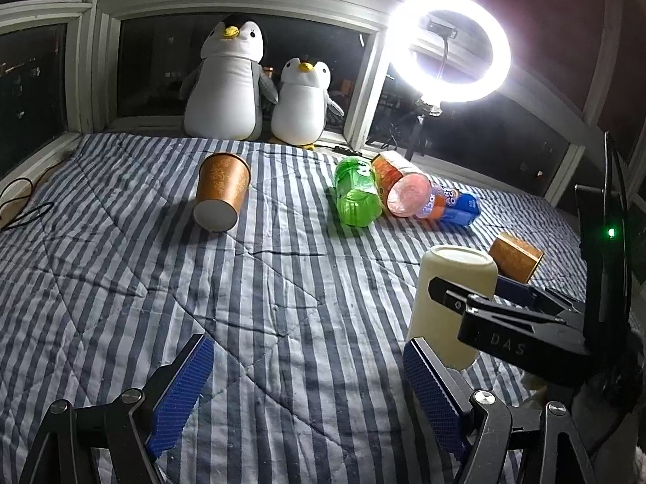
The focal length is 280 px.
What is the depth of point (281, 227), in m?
0.37
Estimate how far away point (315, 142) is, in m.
0.68
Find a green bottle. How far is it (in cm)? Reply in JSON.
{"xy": [357, 196], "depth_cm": 37.4}
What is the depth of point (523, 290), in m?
0.20
